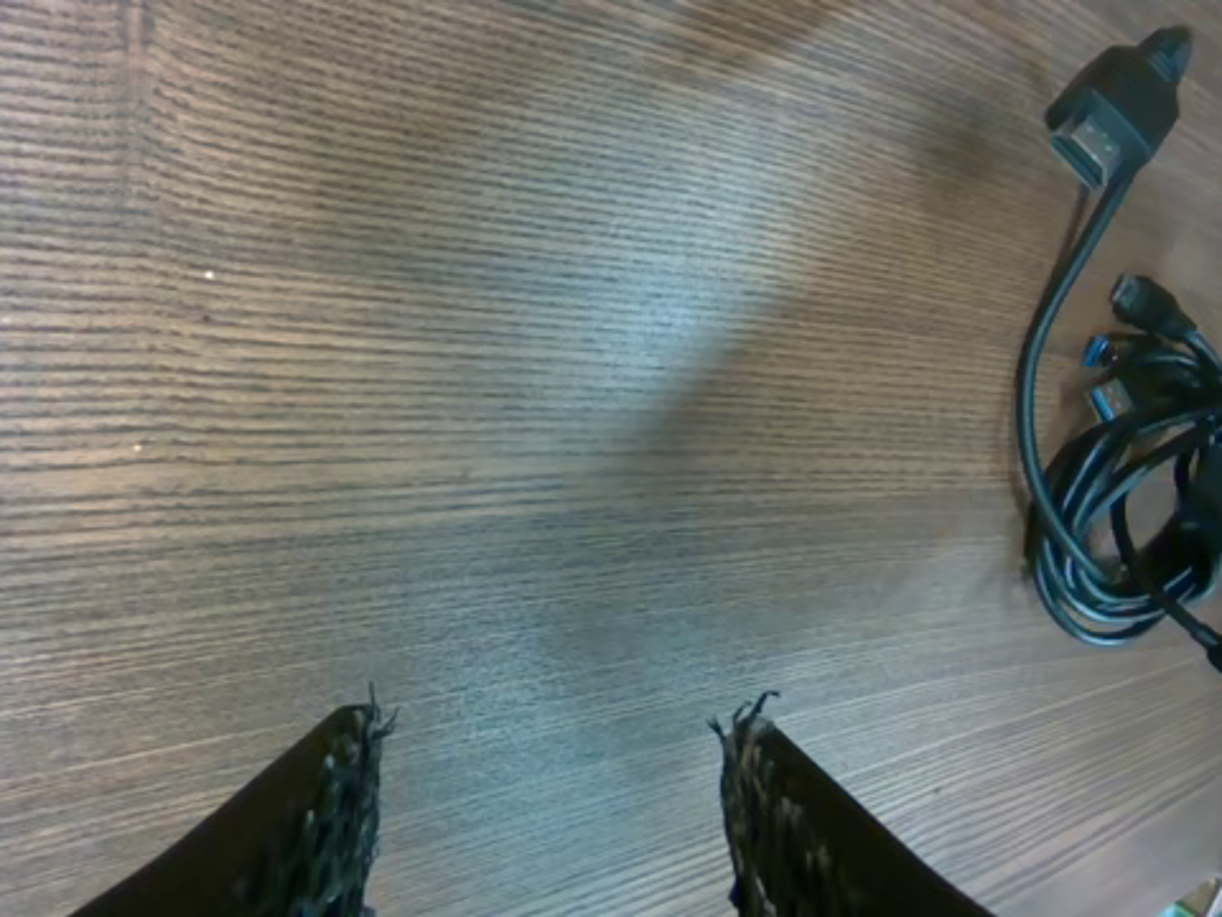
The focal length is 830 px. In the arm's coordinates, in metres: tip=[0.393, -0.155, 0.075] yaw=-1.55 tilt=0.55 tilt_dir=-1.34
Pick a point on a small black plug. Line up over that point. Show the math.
Small black plug: at (1149, 309)
Spot straight below the gripper: (330, 494)
Offset right in the picture ≈ 0.310 m
Offset up in the picture ≈ 0.015 m
Picture right, in the arm's axes = (cos(yaw), sin(yaw)) = (cos(-1.55), sin(-1.55)) = (0.021, -1.000)
Picture up, in the arm's axes = (-sin(yaw), cos(yaw)) = (1.000, 0.021)
Move = offset right × picture right + offset up × picture up = 0.310 × (0.021, -1.000) + 0.015 × (1.000, 0.021) = (0.022, -0.310) m
Goal = tip + move = (0.393, -0.155) + (0.022, -0.310) = (0.415, -0.465) m
Length of the move = √(0.022² + (-0.310)²) = 0.311 m
Lined up to begin with (within 0.02 m)? 0.311 ≥ 0.02, so no
